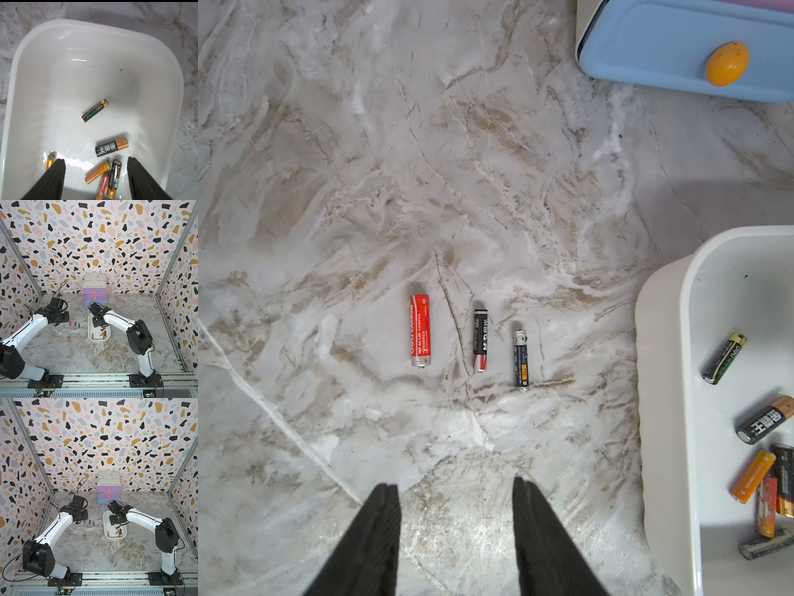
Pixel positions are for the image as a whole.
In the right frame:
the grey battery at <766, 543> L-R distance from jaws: 241 mm right
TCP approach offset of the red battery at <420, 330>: 140 mm
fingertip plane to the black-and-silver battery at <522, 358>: 141 mm
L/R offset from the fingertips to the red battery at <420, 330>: 26 mm left
